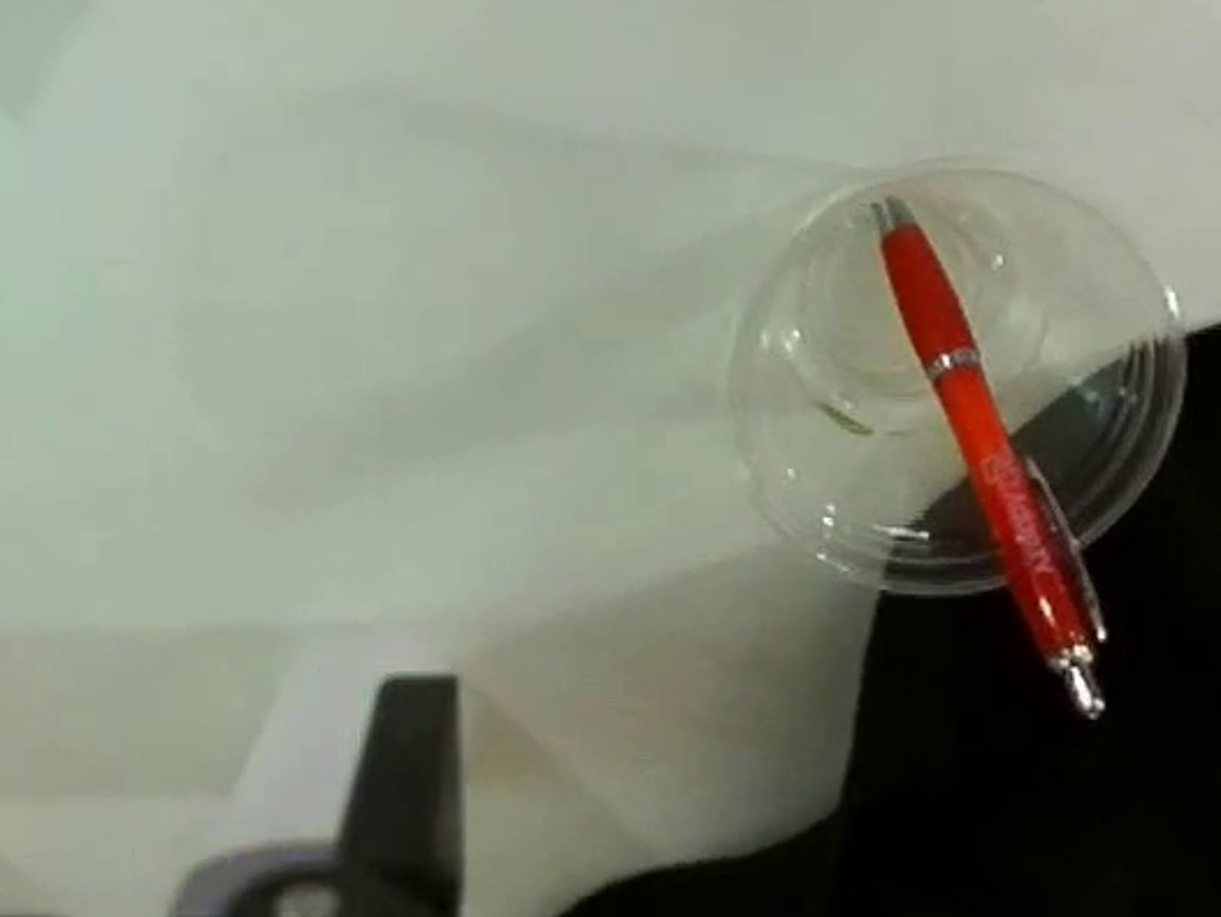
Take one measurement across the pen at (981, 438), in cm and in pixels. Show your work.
Actual size ≈ 13.7 cm
Endpoints: (885, 228), (1104, 707)
Apparent size = sqrt((1104 - 885)^2 + (707 - 228)^2) = 527 px
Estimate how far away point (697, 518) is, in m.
0.45
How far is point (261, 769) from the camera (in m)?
0.40
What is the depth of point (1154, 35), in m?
0.39
